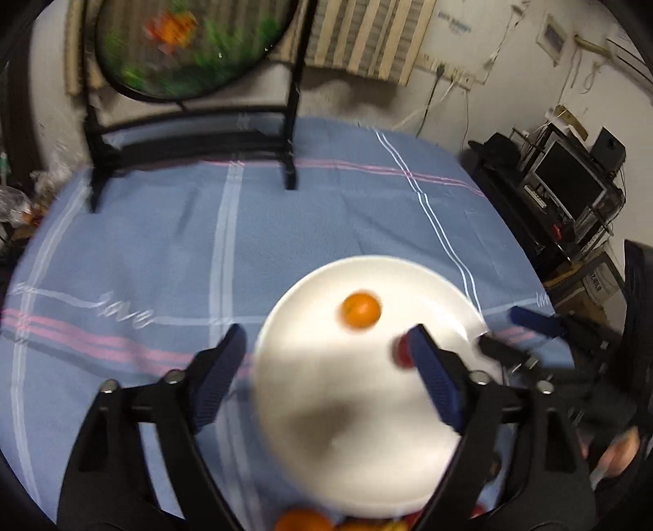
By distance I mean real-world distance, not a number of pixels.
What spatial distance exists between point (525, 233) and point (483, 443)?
3.529ft

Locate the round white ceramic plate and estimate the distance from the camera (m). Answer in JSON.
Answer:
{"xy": [327, 429], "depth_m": 0.177}

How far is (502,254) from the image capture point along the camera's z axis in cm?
36.2

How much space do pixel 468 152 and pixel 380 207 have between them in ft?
3.833

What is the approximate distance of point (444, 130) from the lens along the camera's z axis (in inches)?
40.74

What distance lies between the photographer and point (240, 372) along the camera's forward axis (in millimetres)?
196

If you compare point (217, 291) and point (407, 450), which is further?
point (217, 291)

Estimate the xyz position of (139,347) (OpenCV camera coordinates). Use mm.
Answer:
(-177, 84, 179)

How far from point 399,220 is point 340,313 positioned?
0.185 metres

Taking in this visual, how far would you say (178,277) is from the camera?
0.236m

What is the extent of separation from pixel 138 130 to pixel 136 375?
52.9 centimetres

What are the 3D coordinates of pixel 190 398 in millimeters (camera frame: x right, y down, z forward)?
(-43, 44, 63)

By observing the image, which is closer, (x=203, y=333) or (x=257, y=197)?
(x=203, y=333)

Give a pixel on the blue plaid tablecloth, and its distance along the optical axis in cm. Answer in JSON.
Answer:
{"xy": [163, 245], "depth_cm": 25.2}

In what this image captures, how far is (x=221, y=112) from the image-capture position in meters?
0.303

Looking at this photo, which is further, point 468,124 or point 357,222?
point 468,124

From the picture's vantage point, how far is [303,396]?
0.191 meters

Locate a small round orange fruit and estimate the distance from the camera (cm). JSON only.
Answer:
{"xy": [361, 309], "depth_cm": 21.6}

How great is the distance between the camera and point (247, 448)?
0.158 meters

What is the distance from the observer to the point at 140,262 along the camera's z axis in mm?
234
